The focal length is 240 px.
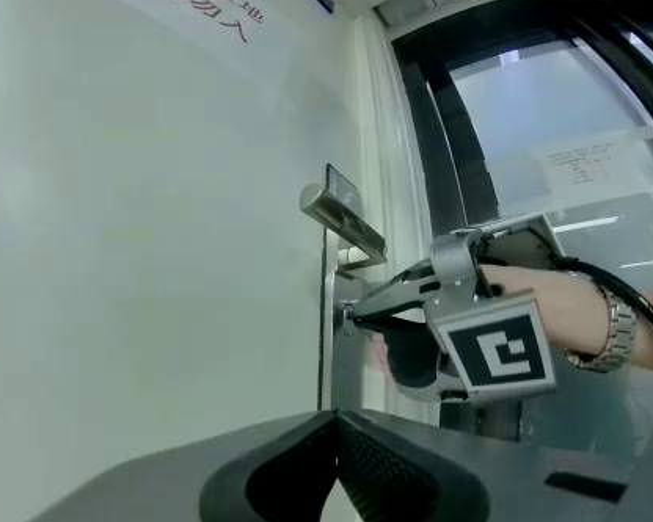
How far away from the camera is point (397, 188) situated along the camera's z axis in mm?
399

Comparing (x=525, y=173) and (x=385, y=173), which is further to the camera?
(x=525, y=173)

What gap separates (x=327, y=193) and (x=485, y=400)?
6.91 inches

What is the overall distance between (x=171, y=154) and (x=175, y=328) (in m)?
0.13

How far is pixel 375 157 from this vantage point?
0.39 m

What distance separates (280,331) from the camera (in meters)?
0.20

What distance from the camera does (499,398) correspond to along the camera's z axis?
0.344 feet

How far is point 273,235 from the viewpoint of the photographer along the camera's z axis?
0.22m

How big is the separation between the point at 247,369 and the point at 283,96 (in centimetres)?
31.1

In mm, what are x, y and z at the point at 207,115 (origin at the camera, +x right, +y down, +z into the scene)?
(-104, -133, 188)

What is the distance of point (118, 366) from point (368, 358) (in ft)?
0.83

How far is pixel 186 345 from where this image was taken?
13.9cm

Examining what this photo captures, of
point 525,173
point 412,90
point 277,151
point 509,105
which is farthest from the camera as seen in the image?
point 412,90

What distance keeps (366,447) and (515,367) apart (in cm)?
8.7

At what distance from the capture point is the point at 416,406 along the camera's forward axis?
291 mm

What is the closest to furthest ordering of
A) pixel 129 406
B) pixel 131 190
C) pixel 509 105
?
pixel 129 406, pixel 131 190, pixel 509 105

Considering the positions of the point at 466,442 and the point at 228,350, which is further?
the point at 228,350

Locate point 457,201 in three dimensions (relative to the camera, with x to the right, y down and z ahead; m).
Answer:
(0.395, -0.191, 0.670)

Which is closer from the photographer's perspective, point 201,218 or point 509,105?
point 201,218

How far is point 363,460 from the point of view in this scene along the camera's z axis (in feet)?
0.23

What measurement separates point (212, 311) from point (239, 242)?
0.199 ft

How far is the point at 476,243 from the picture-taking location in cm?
15.4

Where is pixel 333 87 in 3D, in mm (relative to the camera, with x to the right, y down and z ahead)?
(11, -315, 388)
